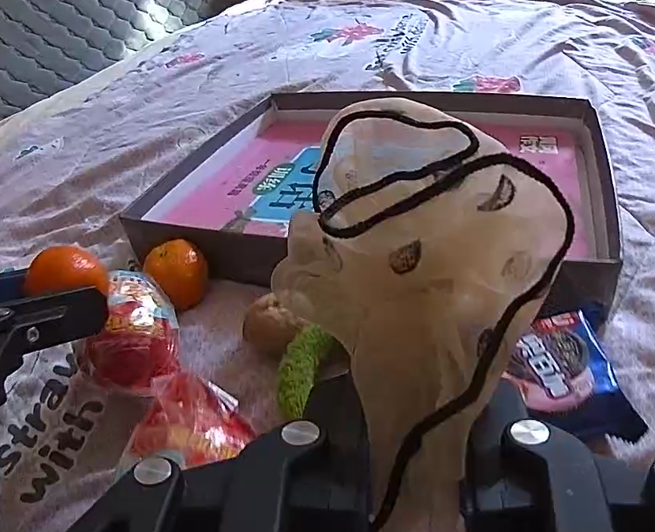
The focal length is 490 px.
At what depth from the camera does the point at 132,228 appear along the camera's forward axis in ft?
1.00

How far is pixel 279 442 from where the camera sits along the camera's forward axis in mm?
82

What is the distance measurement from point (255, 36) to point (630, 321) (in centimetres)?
74.6

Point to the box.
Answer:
(608,247)

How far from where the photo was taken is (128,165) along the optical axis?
1.444ft

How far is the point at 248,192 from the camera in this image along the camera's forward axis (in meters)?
0.37

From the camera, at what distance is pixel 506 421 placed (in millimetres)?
83

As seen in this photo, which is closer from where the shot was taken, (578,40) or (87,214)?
(87,214)

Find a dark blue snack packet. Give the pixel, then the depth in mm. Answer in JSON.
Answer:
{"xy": [568, 365], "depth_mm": 165}

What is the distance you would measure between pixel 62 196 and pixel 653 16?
2.829ft

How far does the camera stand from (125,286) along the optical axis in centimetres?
21.0

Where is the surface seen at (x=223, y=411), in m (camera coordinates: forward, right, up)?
(0.176, -0.041, -0.055)

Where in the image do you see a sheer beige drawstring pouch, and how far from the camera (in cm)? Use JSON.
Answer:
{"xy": [430, 263], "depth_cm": 8.6}

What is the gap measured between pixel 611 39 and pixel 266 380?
0.63 metres

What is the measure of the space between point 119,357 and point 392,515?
14.6cm

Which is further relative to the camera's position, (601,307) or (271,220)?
(271,220)

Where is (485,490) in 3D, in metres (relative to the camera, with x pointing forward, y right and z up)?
(0.070, 0.024, -0.037)

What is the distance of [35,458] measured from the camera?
20.5 cm

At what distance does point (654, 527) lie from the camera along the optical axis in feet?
0.18

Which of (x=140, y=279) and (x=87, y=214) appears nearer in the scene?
(x=140, y=279)
